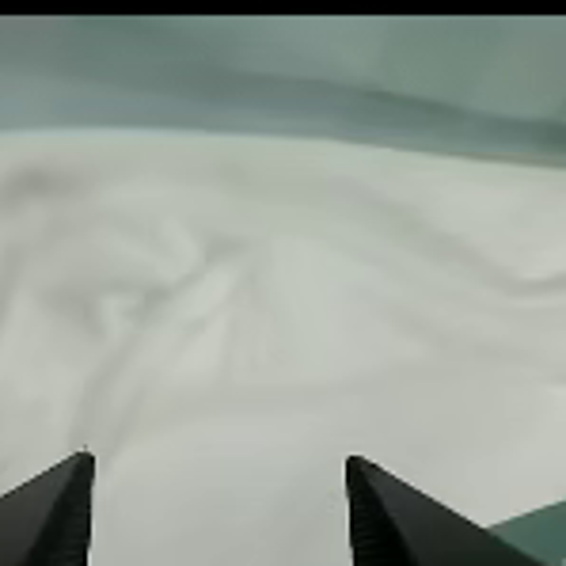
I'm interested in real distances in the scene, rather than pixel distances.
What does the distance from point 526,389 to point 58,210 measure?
0.226 meters

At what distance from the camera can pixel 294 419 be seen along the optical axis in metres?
0.295

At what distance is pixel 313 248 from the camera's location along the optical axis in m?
0.259

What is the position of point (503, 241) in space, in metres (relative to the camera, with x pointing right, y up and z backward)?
(0.073, 0.014, -0.307)

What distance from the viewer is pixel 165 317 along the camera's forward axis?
0.241 meters

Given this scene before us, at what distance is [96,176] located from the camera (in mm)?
207

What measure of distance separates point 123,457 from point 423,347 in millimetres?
112

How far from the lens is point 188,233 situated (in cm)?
23.1

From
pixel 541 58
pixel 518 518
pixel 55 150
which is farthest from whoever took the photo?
pixel 518 518

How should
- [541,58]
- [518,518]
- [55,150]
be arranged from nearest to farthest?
1. [55,150]
2. [541,58]
3. [518,518]

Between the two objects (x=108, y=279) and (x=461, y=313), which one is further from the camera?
(x=461, y=313)

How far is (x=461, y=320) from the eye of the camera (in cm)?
31.7

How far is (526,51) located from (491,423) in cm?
15.9

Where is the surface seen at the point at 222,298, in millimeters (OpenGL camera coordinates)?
(-17, -4, -249)

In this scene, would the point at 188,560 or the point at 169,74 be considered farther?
the point at 188,560

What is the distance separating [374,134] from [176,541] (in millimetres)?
145

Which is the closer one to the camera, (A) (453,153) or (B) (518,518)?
(A) (453,153)

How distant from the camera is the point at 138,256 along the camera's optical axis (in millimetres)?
226

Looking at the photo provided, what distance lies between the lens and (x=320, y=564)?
13.81 inches

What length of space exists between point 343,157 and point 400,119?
0.019m

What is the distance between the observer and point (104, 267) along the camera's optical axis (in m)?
0.222

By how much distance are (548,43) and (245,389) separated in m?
0.132

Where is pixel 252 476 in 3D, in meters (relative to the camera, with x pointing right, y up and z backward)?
(-0.010, -0.064, -0.299)
